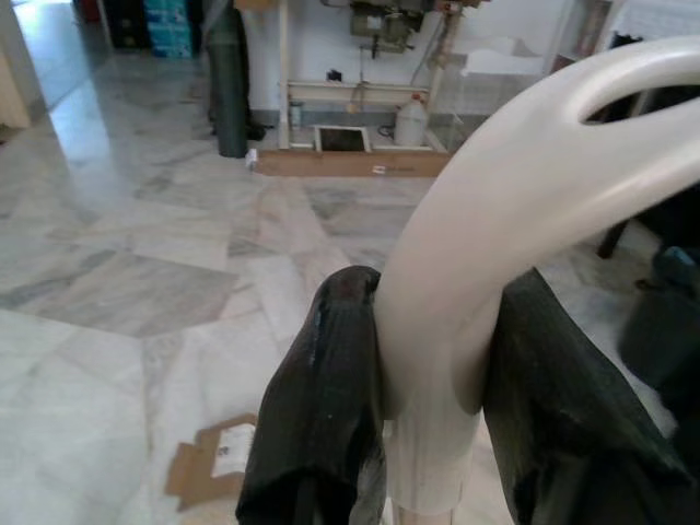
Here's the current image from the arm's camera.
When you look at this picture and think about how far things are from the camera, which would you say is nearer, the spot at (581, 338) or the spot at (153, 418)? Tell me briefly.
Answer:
Looks like the spot at (581, 338).
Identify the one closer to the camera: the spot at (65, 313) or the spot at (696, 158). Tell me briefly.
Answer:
Looks like the spot at (696, 158).
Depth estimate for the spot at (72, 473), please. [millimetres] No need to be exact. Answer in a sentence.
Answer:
I'd say 805 millimetres.
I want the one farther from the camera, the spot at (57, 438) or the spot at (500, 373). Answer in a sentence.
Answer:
The spot at (57, 438) sits farther back.
